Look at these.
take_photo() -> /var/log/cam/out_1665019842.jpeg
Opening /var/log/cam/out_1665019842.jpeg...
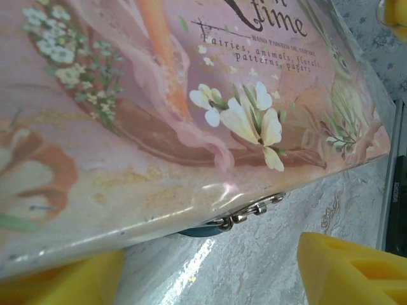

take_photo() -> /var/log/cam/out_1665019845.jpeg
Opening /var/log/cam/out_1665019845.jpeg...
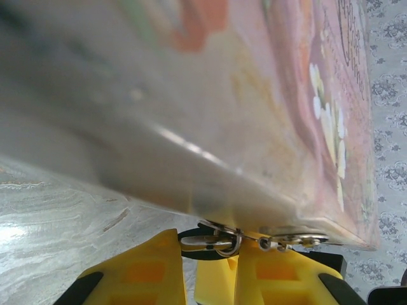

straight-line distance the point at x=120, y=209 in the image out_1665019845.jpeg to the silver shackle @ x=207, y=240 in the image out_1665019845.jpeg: 12.2 cm
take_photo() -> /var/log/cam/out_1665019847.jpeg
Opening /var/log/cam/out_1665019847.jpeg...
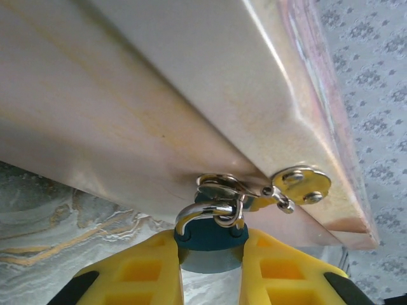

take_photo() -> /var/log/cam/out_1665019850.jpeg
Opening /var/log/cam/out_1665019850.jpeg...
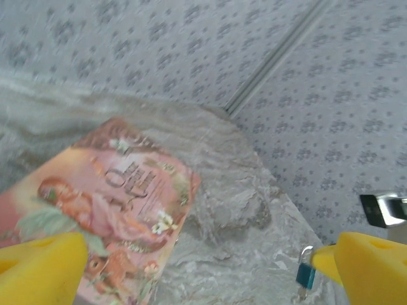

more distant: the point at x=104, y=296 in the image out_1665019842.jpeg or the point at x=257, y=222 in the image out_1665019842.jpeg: The point at x=257, y=222 in the image out_1665019842.jpeg
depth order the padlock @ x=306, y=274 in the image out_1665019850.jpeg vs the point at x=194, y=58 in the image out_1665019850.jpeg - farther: The point at x=194, y=58 in the image out_1665019850.jpeg
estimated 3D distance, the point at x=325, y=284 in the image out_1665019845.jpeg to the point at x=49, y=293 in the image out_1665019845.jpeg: 16.6 cm
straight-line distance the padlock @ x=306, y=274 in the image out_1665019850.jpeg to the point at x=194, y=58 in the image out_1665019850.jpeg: 56.7 cm
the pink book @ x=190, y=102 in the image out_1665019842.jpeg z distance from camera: 6.5 cm
